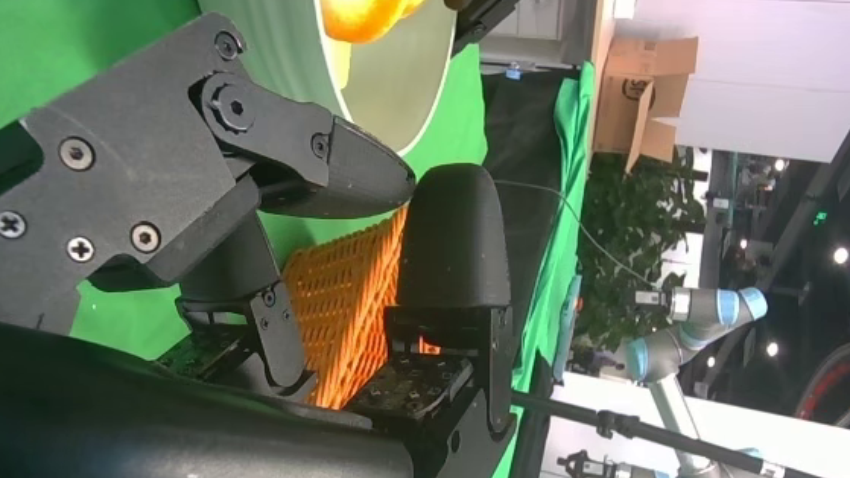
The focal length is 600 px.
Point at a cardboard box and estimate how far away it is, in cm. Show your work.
Pixel: (645, 75)
Edges: (626, 161), (656, 42)
Size in pixels = √((656 − 626)² + (161 − 42)²) = 123 px
Real size ≈ 42.8 cm
Depth = focal length × real size / size in pixels = 600 × 42.8 / 123 = 208.8 cm
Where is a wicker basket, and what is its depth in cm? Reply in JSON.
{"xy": [341, 282], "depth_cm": 36.2}
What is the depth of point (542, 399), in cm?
94.8
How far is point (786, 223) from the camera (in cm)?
504.4
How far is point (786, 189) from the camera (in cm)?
503.7
